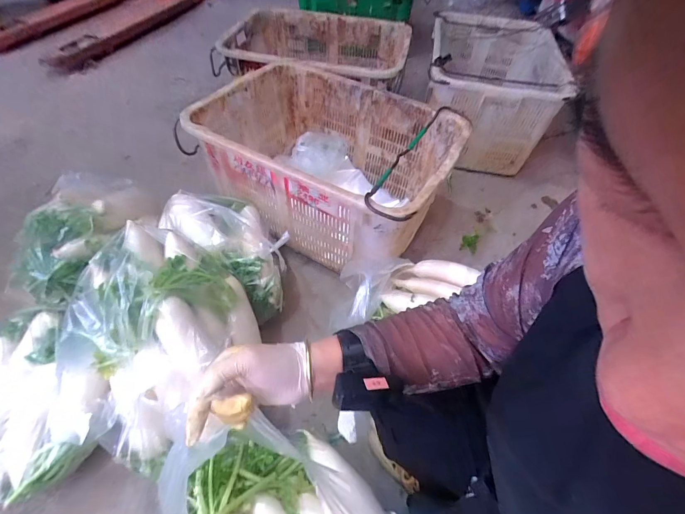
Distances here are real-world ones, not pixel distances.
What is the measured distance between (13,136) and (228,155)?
42.62 inches

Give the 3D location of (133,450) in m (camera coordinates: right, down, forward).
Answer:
(-0.368, 0.341, 0.576)

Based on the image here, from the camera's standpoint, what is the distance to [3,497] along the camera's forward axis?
1.818 feet

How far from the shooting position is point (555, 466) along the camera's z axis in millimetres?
212

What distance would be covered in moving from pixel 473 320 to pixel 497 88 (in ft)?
3.019

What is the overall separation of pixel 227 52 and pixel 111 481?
1125 millimetres

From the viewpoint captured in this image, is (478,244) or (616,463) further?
(478,244)

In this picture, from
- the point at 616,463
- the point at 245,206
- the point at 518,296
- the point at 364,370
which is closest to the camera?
the point at 616,463

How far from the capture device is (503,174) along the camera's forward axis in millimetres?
1255

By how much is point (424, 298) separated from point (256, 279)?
39.2 cm

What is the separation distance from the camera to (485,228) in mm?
1140

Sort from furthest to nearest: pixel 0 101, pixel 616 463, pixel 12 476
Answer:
pixel 0 101, pixel 12 476, pixel 616 463

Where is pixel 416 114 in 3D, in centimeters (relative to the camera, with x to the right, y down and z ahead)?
(21.7, -41.7, 95.7)

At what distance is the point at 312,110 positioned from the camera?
1088mm

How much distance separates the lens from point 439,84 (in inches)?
40.76

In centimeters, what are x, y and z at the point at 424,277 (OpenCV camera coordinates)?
(21.8, 5.4, 87.1)

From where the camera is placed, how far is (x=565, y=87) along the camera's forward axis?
996 mm

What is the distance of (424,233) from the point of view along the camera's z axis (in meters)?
1.118

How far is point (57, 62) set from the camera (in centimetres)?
138.5

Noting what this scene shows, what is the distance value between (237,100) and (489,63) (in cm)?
105.8

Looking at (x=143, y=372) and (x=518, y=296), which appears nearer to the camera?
(x=518, y=296)

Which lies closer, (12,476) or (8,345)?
(12,476)

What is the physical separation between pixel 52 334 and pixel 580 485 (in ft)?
2.704
